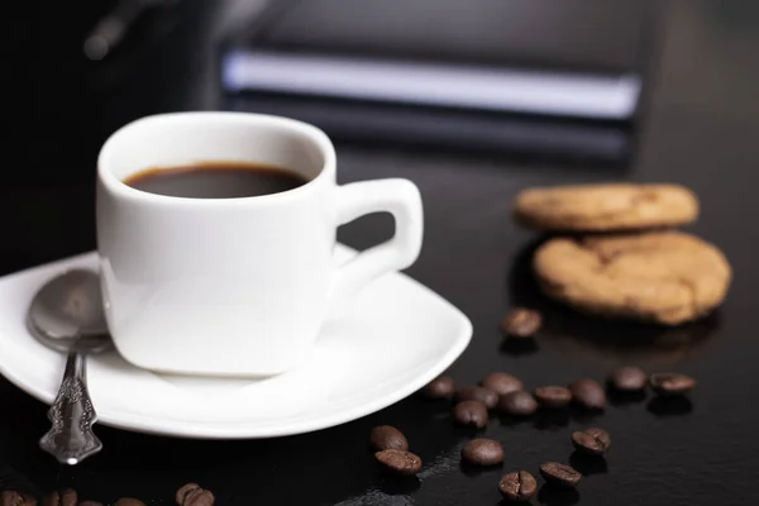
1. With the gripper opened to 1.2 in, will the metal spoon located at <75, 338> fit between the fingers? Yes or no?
yes
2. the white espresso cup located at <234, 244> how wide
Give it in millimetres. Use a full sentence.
In reality, the white espresso cup located at <234, 244> is 73 mm wide.
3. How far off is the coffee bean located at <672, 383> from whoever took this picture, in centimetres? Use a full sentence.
Looking through the camera, the coffee bean located at <672, 383> is about 52.5 cm away.
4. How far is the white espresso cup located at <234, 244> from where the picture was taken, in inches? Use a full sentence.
In camera coordinates, the white espresso cup located at <234, 244> has a depth of 18.9 in.
